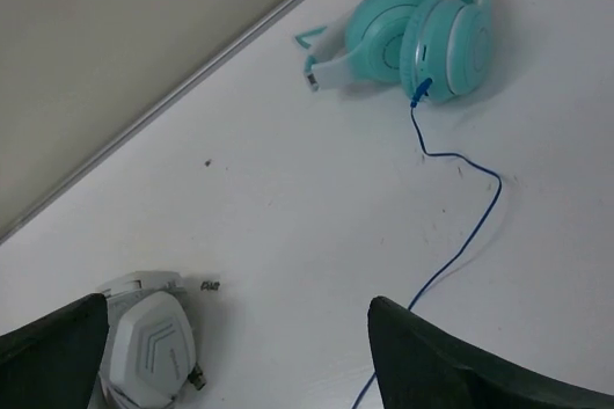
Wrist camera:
Which side edge of the frame is the headphones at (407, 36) farthest from: left or right?
A: left
B: right
A: left
Suppose two copies of the teal ear cushion at (426, 7) slid sideways at the same speed in opposite directions. Which way, left or right, is the one that exits the photo first going?
A: left
B: right
B: right
Would turning the camera to the left make the headphones drift toward the edge of the frame?
A: no
B: yes
B: yes
